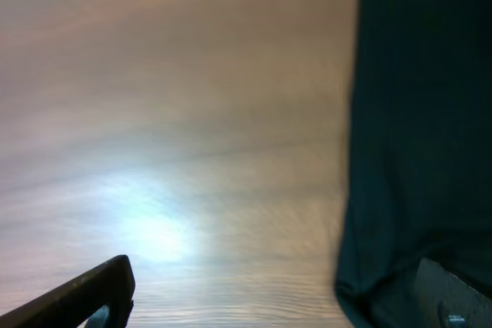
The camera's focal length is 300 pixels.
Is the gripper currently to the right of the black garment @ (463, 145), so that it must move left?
no
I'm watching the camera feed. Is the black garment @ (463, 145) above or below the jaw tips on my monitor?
above
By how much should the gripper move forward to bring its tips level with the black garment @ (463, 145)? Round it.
approximately 15 centimeters
